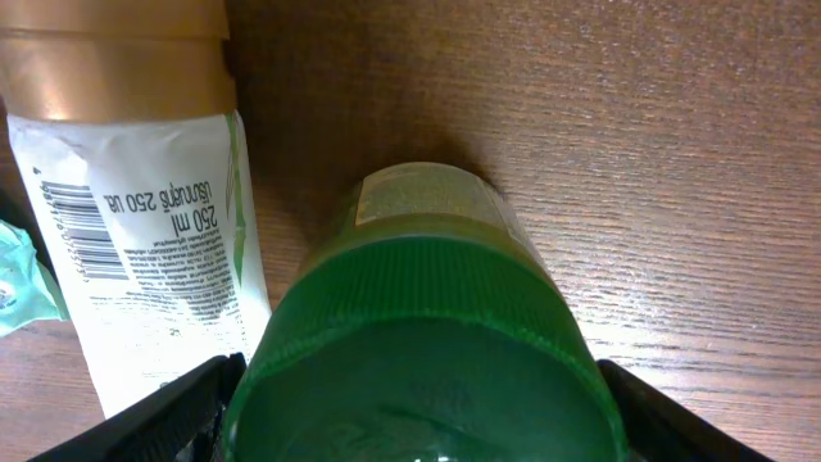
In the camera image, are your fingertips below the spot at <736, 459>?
no
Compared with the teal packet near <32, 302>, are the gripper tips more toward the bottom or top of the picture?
bottom
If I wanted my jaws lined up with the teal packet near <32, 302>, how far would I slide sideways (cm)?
left: 13
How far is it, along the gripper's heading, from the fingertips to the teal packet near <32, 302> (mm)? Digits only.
43
